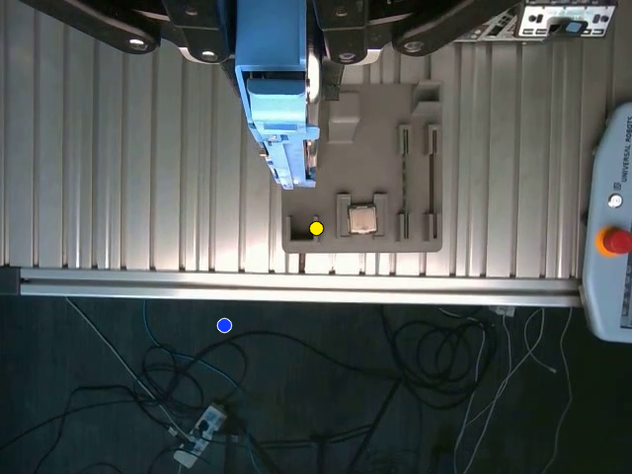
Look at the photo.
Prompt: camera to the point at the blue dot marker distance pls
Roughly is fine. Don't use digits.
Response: One thousand three hundred sixty-eight millimetres

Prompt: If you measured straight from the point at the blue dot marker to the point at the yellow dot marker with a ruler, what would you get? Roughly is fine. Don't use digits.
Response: One thousand four millimetres

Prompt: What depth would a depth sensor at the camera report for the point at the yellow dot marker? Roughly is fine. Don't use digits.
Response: Four hundred seventy-five millimetres

